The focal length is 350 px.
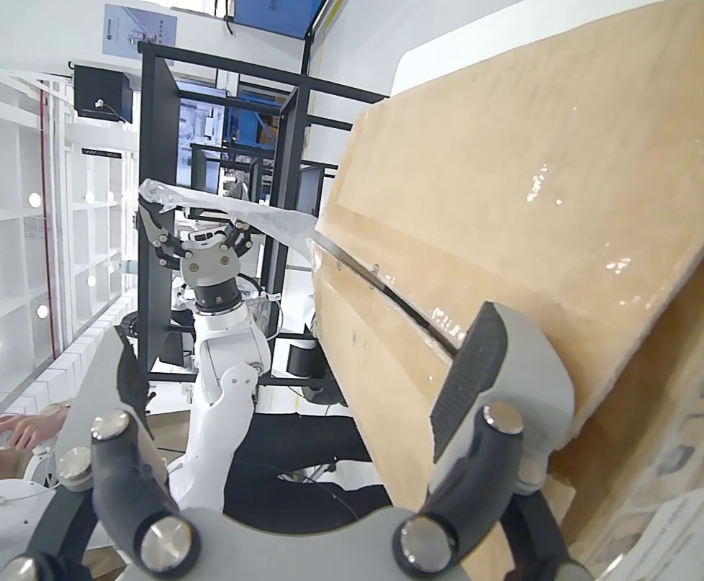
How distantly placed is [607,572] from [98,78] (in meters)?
4.45

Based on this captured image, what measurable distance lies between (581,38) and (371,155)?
169 mm

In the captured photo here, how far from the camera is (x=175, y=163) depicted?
93.4cm

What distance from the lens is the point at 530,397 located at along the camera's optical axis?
0.08 m

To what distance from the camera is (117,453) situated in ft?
0.22

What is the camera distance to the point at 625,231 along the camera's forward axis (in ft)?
0.31

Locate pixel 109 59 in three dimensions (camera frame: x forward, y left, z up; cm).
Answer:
(306.0, 236.2, 225.4)

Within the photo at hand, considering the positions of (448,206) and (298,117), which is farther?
(298,117)

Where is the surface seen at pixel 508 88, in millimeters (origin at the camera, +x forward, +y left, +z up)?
(142, -63, 80)

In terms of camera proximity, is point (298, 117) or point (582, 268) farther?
point (298, 117)

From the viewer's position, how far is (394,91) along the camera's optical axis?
65.3 centimetres

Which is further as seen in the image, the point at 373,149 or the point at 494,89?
the point at 373,149

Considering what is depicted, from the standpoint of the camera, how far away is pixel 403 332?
181mm

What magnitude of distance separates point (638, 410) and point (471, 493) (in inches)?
2.44

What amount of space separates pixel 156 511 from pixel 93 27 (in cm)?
454.8

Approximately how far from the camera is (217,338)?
0.45 meters

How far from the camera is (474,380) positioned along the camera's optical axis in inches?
3.45

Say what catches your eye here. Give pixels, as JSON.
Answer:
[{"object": "tape", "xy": [237, 210]}]
